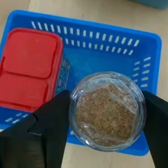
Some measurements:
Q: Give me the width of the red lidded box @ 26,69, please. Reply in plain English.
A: My estimate is 4.6 cm.
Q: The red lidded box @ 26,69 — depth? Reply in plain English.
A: 14.5 cm from the camera.
